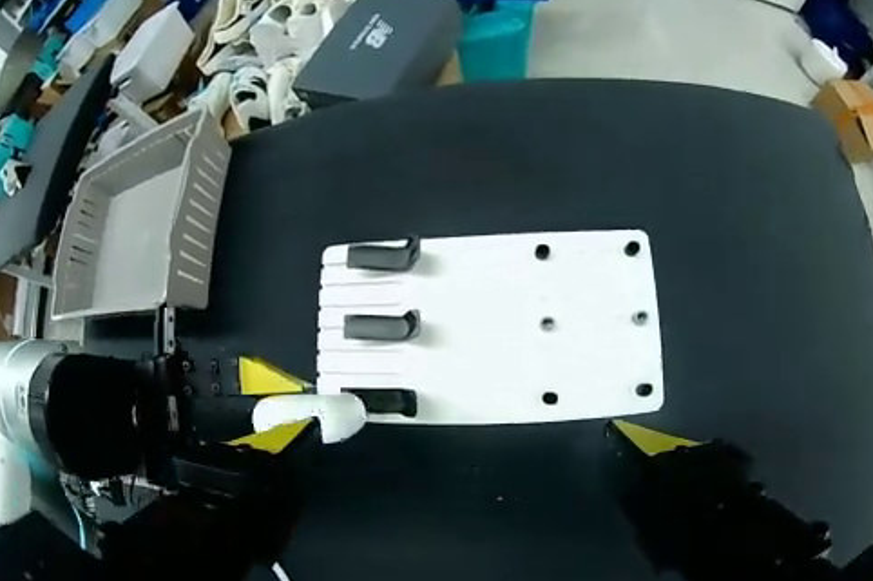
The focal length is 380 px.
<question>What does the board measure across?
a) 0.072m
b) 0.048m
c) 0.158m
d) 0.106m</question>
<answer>c</answer>
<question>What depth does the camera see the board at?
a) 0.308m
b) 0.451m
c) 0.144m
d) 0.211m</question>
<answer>a</answer>
